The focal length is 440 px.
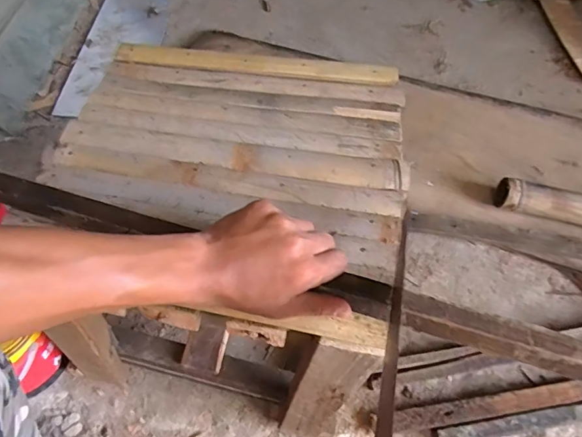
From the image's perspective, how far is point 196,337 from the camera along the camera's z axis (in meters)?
0.63

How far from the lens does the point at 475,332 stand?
1.201 feet

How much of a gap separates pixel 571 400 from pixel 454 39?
40.43 inches

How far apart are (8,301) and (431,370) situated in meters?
0.70

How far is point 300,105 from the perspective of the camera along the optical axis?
1.781 ft

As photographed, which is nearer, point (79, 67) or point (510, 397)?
point (510, 397)

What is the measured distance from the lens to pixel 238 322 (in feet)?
1.27

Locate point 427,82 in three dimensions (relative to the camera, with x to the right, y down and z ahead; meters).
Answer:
(0.356, -0.364, 1.259)

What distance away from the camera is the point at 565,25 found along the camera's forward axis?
4.810 ft

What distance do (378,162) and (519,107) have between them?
874 mm

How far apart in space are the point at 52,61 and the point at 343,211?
1.08 metres

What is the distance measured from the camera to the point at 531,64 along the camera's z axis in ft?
4.39

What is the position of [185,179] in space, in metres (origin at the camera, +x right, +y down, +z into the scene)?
(-0.113, -0.041, 0.458)

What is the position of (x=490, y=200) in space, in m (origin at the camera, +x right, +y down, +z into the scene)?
(0.403, -0.038, 0.997)

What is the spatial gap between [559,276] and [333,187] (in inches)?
25.61

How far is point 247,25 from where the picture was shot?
1.38 metres

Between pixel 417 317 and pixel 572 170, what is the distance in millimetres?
885

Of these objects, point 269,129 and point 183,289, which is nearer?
point 183,289

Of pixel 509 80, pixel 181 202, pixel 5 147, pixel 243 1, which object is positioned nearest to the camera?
pixel 181 202

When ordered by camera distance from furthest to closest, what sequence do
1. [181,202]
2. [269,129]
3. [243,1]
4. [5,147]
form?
[243,1], [5,147], [269,129], [181,202]

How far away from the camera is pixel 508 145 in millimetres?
1107

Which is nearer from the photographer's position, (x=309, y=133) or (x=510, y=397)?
(x=309, y=133)

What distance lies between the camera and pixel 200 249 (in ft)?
1.07
